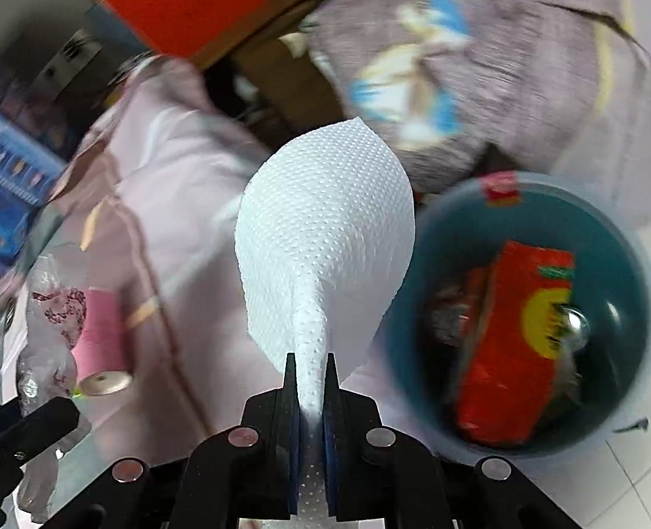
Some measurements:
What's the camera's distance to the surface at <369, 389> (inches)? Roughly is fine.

8 inches

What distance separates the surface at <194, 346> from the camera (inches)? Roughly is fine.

11 inches

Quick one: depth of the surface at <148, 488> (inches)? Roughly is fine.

2 inches

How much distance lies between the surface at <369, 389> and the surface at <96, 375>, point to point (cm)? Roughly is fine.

23 centimeters

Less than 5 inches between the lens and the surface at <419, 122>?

no

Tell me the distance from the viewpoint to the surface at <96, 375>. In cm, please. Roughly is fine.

26 centimeters

